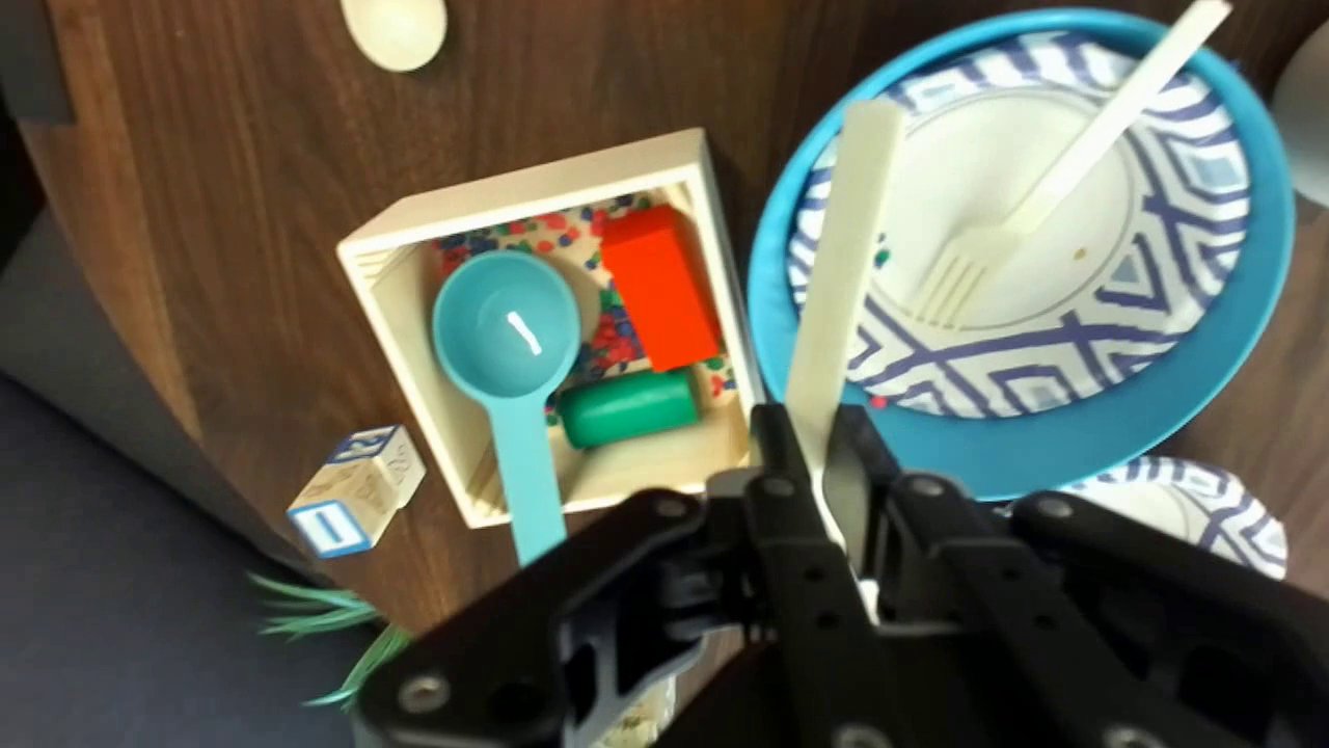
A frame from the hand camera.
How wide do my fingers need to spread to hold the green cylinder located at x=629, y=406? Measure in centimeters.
~2.7 cm.
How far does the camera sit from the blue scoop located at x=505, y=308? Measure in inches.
~12.5 in.
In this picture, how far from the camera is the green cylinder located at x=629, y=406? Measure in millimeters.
~332 mm.
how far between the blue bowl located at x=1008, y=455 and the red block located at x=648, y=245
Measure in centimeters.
~16.5 cm.
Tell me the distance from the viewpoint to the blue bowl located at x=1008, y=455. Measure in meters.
~0.303 m.
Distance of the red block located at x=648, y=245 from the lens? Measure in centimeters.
~28.5 cm.
